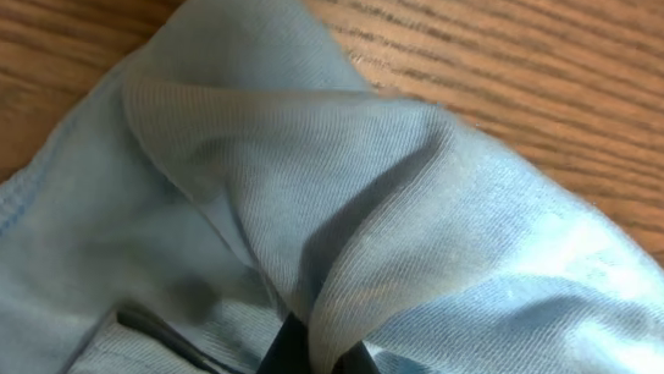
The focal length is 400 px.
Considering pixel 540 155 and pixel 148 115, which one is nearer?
pixel 148 115

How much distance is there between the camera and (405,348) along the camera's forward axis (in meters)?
0.10

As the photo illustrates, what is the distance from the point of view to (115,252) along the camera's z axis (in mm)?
91

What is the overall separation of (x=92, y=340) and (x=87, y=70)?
6.3 centimetres

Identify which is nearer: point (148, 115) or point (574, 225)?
point (148, 115)

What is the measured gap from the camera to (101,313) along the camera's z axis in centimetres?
9.3

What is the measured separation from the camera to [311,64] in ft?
0.29

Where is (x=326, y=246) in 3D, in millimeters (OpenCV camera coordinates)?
(-1, 14, 92)

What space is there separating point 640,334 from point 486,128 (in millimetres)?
83

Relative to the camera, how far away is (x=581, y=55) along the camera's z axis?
10.4 centimetres

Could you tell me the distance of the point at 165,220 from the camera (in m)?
0.09

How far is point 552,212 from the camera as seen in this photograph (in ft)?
0.34

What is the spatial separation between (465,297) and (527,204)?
29 mm

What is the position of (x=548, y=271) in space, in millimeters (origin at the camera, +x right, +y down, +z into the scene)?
(61, 24, 112)

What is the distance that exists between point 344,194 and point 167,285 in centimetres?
4.8

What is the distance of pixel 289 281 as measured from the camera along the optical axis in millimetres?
92

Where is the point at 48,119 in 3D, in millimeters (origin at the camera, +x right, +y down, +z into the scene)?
(-61, -15, 83)

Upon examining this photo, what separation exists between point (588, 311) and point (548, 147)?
50 millimetres

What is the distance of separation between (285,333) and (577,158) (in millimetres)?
92

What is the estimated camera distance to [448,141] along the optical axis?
9.6 cm
